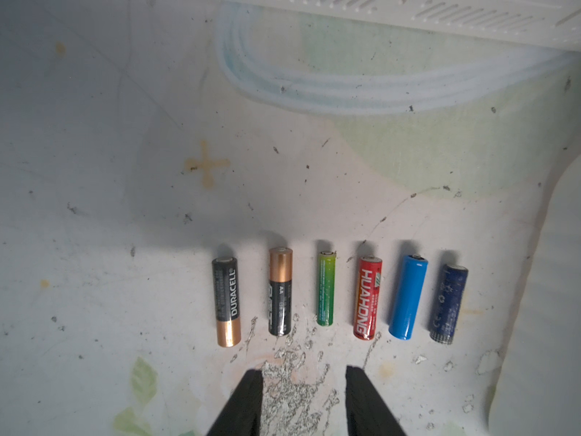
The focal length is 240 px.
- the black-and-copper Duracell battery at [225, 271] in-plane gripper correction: 4.3 cm left, 0.9 cm up
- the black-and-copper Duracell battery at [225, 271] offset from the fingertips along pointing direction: 4.8 cm
